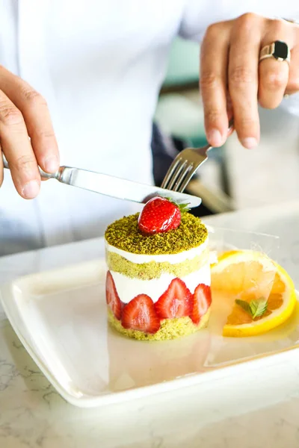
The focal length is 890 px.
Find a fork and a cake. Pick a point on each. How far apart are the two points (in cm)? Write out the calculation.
Fork: pixel (186, 166), depth ≈ 63.5 cm
Cake: pixel (158, 272), depth ≈ 56.7 cm
Difference in the image plane ≈ 7.5 cm
Depth difference = 63.5 − 56.7 = 6.8 cm
Straight-line distance = √(difference in the image plane² + depth difference²) = √(7.5² + 6.8²) = 10.1 cm
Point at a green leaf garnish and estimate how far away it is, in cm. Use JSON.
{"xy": [253, 307], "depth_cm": 58.1}
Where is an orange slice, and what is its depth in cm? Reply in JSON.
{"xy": [250, 287], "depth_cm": 60.8}
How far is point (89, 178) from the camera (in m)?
0.562
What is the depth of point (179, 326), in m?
0.581
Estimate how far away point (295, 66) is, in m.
0.658
